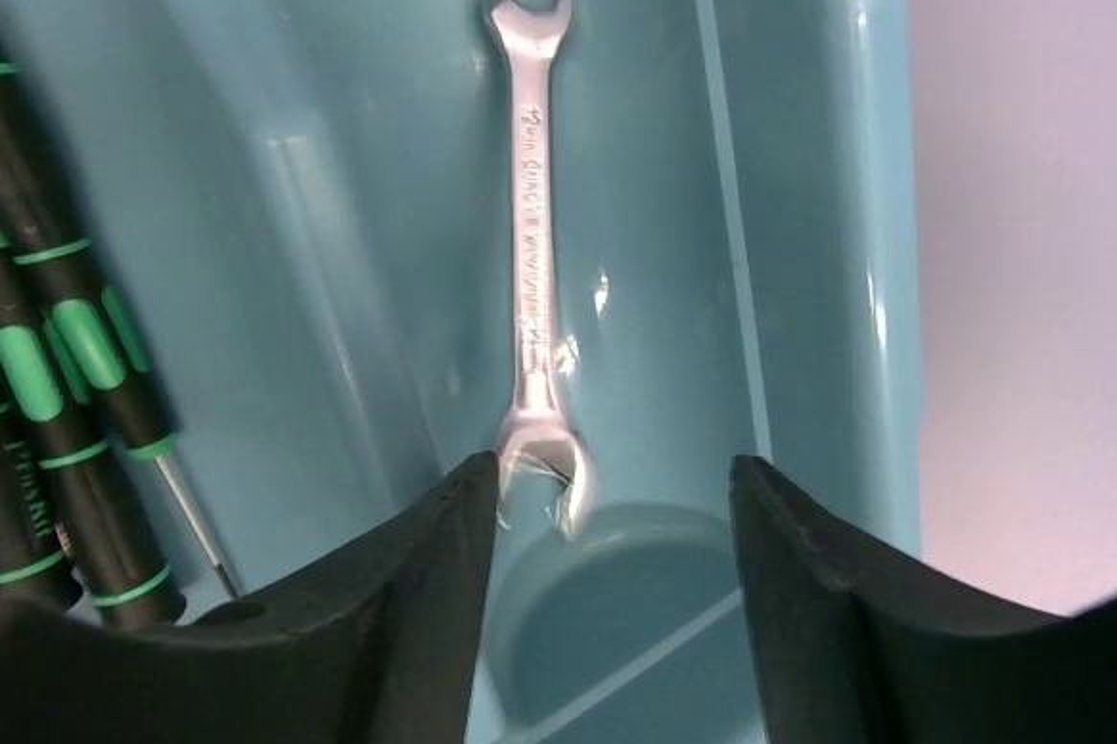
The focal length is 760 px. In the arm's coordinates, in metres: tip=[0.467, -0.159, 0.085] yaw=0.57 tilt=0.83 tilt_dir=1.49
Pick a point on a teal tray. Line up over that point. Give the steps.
Teal tray: at (265, 66)
Going straight down, the gripper lands at: (468, 395)
Gap right in the image ~ -0.051 m
Gap up in the image ~ 0.076 m
Image right, in the arm's axes = (cos(yaw), sin(yaw)) = (cos(0.57), sin(0.57)) = (0.842, 0.540)
Image up, in the arm's axes = (-sin(yaw), cos(yaw)) = (-0.540, 0.842)
Move = gap right * image right + gap up * image up = -0.051 * (0.842, 0.540) + 0.076 * (-0.540, 0.842) = (-0.084, 0.036) m
Target = tip + move = (0.467, -0.159) + (-0.084, 0.036) = (0.383, -0.123) m
Distance to move = sqrt((-0.084)**2 + 0.036**2) = 0.091 m
Lined up before moving (within 0.02 m)? 0.091 >= 0.02, so no
